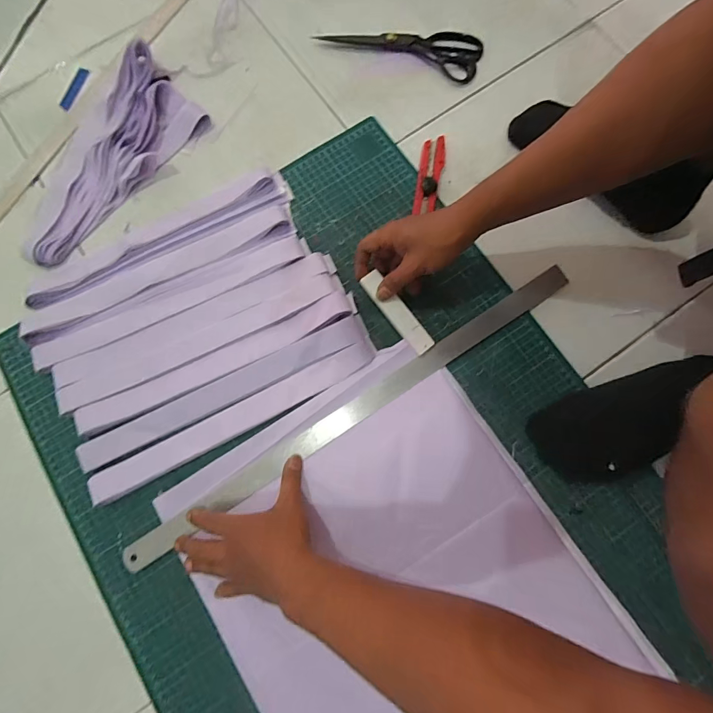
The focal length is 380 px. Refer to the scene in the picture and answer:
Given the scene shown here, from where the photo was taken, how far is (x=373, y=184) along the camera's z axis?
0.519 meters

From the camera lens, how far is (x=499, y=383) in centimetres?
48.0

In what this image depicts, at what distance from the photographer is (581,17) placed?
1.914 ft

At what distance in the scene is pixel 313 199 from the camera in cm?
51.3

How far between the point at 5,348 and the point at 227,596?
16.27 inches

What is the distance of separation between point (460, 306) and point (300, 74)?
16.58 inches

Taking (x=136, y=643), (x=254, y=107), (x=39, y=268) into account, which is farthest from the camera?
(x=254, y=107)

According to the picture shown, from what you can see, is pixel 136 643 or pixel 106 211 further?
pixel 106 211

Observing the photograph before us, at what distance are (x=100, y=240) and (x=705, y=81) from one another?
0.623 m

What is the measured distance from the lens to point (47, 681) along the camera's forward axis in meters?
0.433

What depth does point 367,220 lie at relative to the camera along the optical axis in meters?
0.510

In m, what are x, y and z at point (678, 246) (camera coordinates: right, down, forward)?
(0.413, -0.143, 0.508)

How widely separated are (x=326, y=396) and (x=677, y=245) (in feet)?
1.605

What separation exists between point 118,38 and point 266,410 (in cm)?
59.0

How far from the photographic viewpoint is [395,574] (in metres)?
0.430

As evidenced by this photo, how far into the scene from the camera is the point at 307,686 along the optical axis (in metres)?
0.433

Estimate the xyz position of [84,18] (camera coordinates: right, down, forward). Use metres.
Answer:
(-0.409, -0.509, 0.539)

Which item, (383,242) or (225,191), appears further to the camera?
(225,191)

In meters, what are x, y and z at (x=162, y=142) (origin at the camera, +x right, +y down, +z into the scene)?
(-0.270, -0.300, 0.512)

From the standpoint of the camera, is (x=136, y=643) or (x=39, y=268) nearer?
(x=136, y=643)

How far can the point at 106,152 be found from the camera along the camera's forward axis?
1.620 ft

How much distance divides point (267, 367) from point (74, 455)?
252mm

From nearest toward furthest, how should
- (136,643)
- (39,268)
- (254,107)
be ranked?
(136,643) < (39,268) < (254,107)
